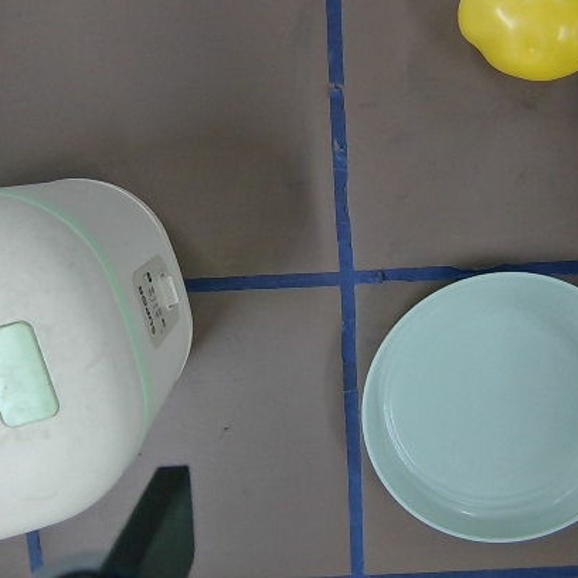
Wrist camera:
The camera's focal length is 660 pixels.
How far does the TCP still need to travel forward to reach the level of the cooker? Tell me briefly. Still 12.5 centimetres.
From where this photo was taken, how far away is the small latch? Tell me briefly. 39.2 centimetres or so.
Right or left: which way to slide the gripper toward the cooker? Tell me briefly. Looks like left.
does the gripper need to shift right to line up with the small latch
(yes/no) No.
